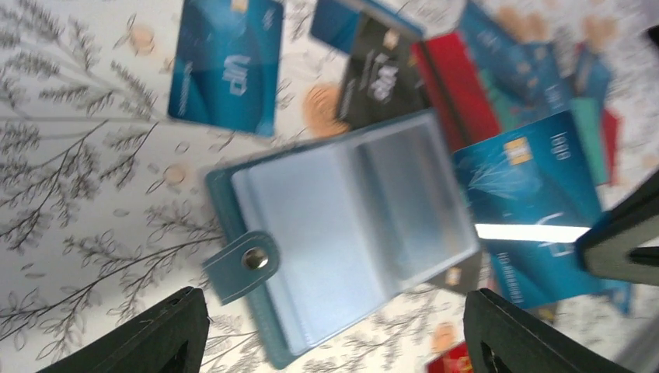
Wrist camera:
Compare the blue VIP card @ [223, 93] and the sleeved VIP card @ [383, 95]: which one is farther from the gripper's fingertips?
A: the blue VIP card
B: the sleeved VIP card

B

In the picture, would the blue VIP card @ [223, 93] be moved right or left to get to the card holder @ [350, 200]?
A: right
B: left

A

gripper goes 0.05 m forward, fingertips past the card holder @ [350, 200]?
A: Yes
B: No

B

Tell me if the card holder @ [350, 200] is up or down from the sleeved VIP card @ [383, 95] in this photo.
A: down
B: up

A

